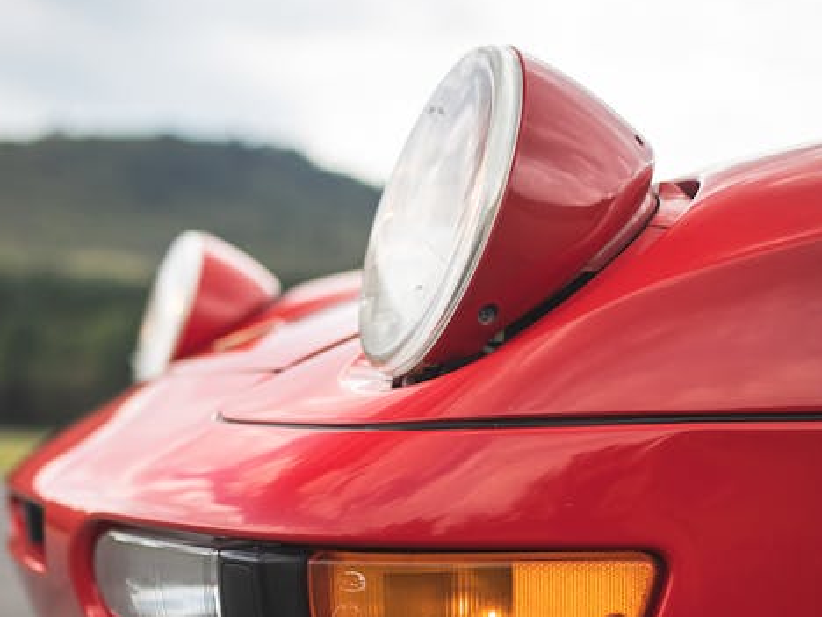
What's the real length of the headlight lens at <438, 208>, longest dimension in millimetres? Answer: approx. 191mm
